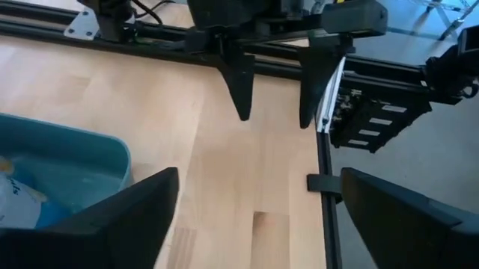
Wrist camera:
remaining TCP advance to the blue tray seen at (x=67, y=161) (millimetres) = 181
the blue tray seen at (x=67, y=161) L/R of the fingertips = left
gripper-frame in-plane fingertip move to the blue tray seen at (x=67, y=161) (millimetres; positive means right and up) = [-233, -80]
